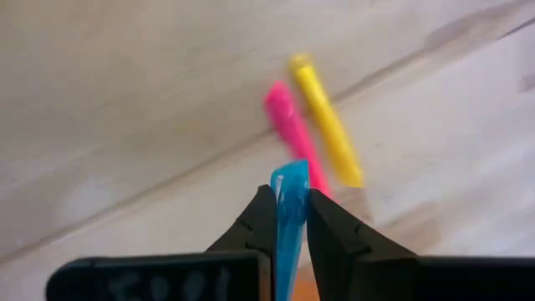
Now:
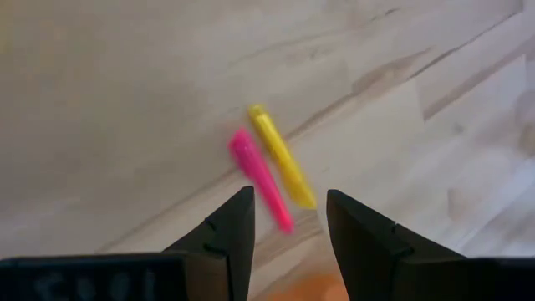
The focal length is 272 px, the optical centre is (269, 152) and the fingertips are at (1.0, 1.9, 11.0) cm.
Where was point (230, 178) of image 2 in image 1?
[264, 141]
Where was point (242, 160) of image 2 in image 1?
[278, 122]
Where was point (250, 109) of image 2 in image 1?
[292, 61]
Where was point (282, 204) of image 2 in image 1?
[323, 178]
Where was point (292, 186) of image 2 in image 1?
[336, 158]
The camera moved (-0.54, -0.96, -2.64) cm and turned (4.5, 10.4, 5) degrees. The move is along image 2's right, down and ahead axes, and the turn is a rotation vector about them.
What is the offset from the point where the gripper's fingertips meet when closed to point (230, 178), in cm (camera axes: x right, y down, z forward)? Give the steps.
Same point in image 1: (264, 141)
Lens distortion: small
With the camera's turn undone = (264, 141) rotated by (-4.5, -10.4, -5) degrees = (214, 165)
Shift in x = 214 - 230 = -16 px
Pixels from centre = 214 - 269 = -55 px
Depth = (focal length × move right - pixels from centre × move ahead) / shift = (272 × (-0.54) - (-55) × (-2.64)) / (-16) = (-146.88 - 145.2) / (-16) = -292.08 / (-16) = 18.3 cm
Right of the camera = (x - centre x) × depth / focal length = (230 - 269) × 18.3 / 272 = -2.6 cm
Down from the camera = (y - centre y) × depth / focal length = (178 - 152) × 18.3 / 272 = 1.7 cm
From the fingertips = (right, down, depth) - fingertips = (-2.6, 1.7, 18.3) - (1.0, 1.9, 11.0) = (-3.6, -0.2, 7.3) cm
Would the fingertips close on that exact spot? no
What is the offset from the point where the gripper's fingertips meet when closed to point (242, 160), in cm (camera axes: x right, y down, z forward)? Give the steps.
Same point in image 1: (278, 122)
Lens distortion: small
With the camera's turn undone = (278, 122) rotated by (-4.5, -10.4, -5) degrees = (227, 145)
Shift in x = 227 - 242 = -15 px
Pixels from centre = 227 - 269 = -42 px
Depth = (focal length × move right - pixels from centre × move ahead) / shift = (272 × (-0.54) - (-42) × (-2.64)) / (-15) = (-146.88 - 110.88) / (-15) = -257.76 / (-15) = 17.2 cm
Right of the camera = (x - centre x) × depth / focal length = (242 - 269) × 17.2 / 272 = -1.7 cm
Down from the camera = (y - centre y) × depth / focal length = (160 - 152) × 17.2 / 272 = 0.5 cm
From the fingertips = (right, down, depth) - fingertips = (-1.7, 0.5, 17.2) - (1.0, 1.9, 11.0) = (-2.7, -1.4, 6.2) cm
Would the fingertips close on that exact spot? no
